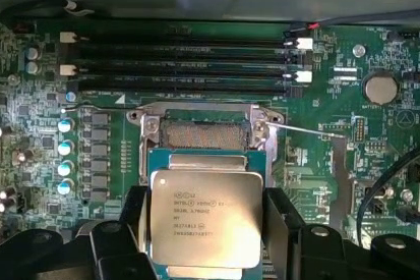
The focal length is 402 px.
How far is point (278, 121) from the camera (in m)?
0.266
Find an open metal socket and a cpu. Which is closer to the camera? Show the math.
Open metal socket: pixel (203, 133), depth ≈ 26.3 cm
Cpu: pixel (205, 215), depth ≈ 14.0 cm
Compare the depths: 14.0 < 26.3
Closer to the camera: cpu
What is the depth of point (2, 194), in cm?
26.3
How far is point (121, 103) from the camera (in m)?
0.270
